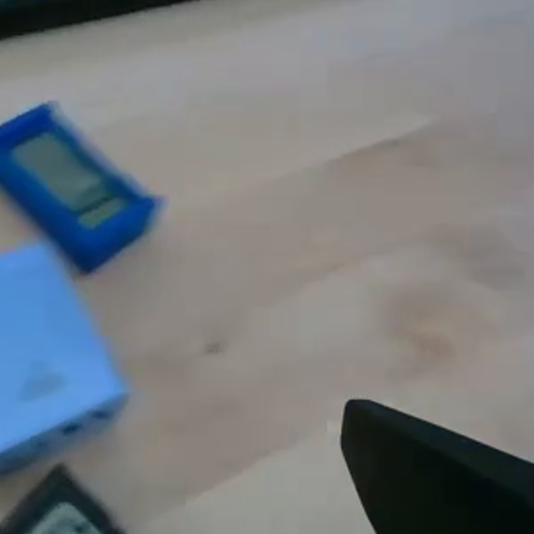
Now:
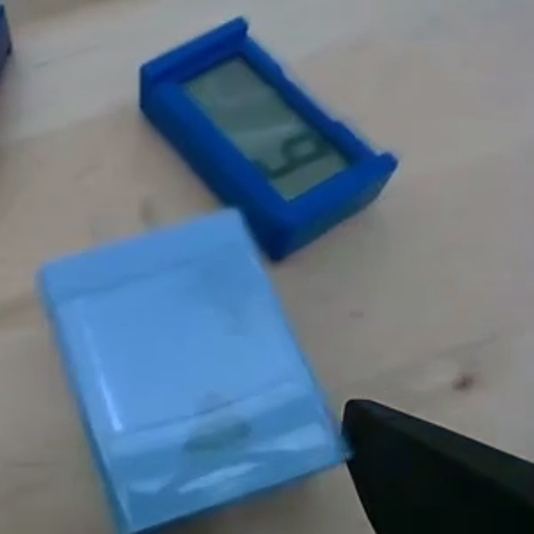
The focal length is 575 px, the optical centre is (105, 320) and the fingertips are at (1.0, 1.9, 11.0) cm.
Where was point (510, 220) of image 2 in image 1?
[240, 238]
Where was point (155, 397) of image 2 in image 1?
[0, 367]
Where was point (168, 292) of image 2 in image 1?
[7, 300]
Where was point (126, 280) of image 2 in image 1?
out of view
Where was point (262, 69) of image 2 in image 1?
[66, 139]
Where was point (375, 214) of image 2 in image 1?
[153, 238]
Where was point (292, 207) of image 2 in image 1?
[93, 235]
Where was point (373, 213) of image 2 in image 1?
[152, 237]
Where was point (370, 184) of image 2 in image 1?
[143, 218]
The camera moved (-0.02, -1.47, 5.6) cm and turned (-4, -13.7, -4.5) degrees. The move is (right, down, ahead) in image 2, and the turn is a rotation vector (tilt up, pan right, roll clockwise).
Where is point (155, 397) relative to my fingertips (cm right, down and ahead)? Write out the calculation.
Same point in image 1: (0, 367)
Lens distortion: small
Without the rotation = (0, 367) rotated by (4, 13.7, 4.5) degrees = (137, 323)
Parallax in y = 323 - 397 = -74 px
Pixels from centre = 323 - 320 = 3 px
Depth = (focal length × move down - pixels from centre × move ahead) / parallax = (575 × (-1.47) - 3 × 5.6) / (-74) = (-845.25 - 16.8) / (-74) = -862.05 / (-74) = 11.6 cm
Right of the camera = (x - centre x) × depth / focal length = (155 - 105) × 11.6 / 575 = 1.0 cm
Down from the camera = (y - centre y) × depth / focal length = (397 - 320) × 11.6 / 575 = 1.6 cm
From the fingertips = (right, down, depth) - fingertips = (1.0, 1.6, 11.6) - (1.0, 1.9, 11.0) = (0.0, -0.3, 0.6) cm
Between the fingers? maybe
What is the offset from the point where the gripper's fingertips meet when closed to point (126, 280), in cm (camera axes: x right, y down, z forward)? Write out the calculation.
Same point in image 1: out of view, so can't triangulate
Estimated depth ≈ 12.7 cm
Right of the camera = (x - centre x) × depth / focal length = (126 - 105) × 12.7 / 575 = 0.5 cm
Down from the camera = (y - centre y) × depth / focal length = (280 - 320) × 12.7 / 575 = -0.9 cm
From the fingertips = (right, down, depth) - fingertips = (0.5, -0.9, 12.7) - (1.0, 1.9, 11.0) = (-0.5, -2.8, 1.7) cm
Between the fingers? no
